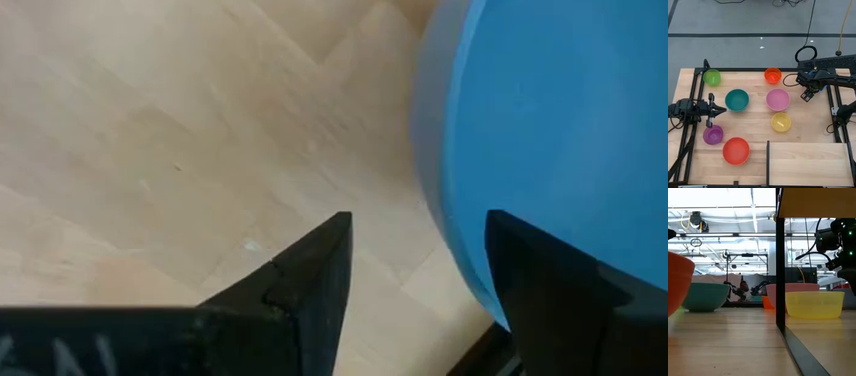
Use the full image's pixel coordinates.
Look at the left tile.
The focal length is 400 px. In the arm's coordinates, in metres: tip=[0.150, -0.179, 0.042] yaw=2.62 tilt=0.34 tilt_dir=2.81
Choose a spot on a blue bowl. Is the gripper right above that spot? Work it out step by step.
Blue bowl: pixel (597, 120)
Where the gripper would land: (366, 172)
Offset right in the image ≈ 0.095 m
Offset up in the image ≈ 0.017 m
Image right, in the arm's axes = (cos(yaw), sin(yaw)) = (cos(2.62), sin(2.62)) = (-0.867, 0.498)
Image up, in the arm's axes = (-sin(yaw), cos(yaw)) = (-0.498, -0.867)
Move = offset right × image right + offset up × image up = 0.095 × (-0.867, 0.498) + 0.017 × (-0.498, -0.867) = (-0.091, 0.033) m
Target = tip + move = (0.150, -0.179) + (-0.091, 0.033) = (0.059, -0.146) m
Distance to move = √((-0.091)² + 0.033²) = 0.097 m
Lined up (within 0.02 m)? 0.097 ≥ 0.02, so no
